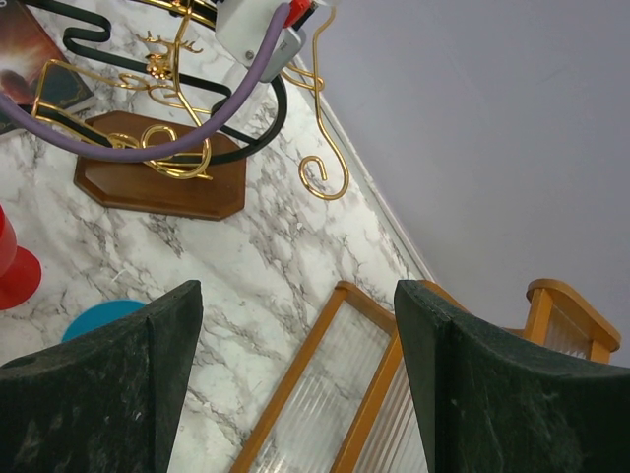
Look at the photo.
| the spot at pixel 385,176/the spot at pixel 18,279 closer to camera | The spot at pixel 18,279 |
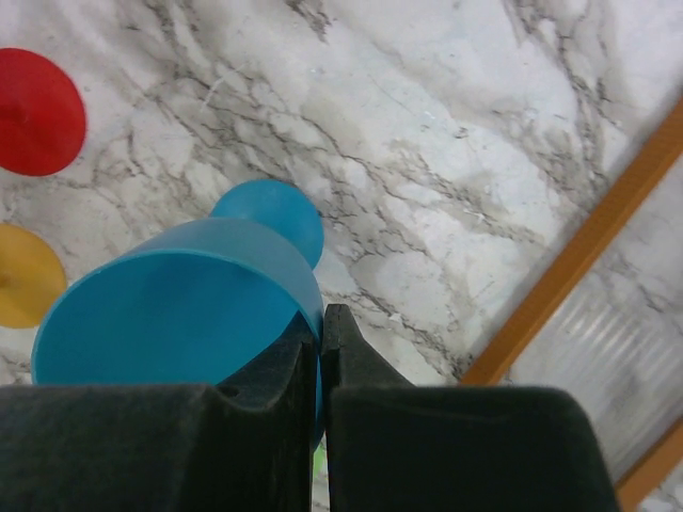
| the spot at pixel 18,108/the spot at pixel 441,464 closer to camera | The spot at pixel 441,464 |
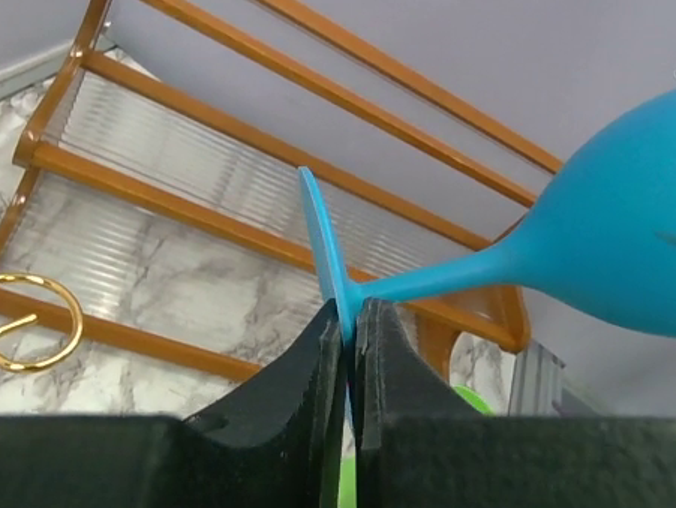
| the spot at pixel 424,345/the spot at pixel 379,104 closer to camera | The spot at pixel 379,104 |
